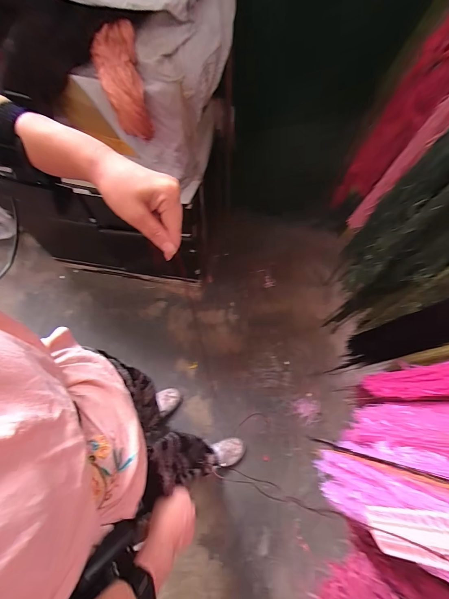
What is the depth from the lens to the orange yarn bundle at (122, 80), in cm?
55.6
